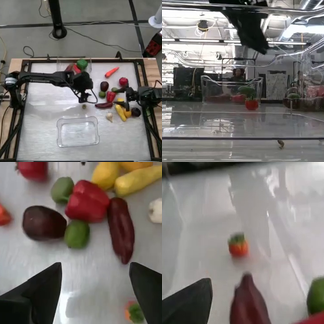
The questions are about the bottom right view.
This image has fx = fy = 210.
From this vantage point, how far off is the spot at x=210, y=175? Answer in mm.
679
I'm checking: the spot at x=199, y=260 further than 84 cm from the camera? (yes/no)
No.
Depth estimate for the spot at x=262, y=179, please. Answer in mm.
577
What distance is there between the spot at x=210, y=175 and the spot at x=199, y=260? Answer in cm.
41.4
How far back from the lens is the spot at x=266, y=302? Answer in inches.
10.0
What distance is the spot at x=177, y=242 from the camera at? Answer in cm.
39.7
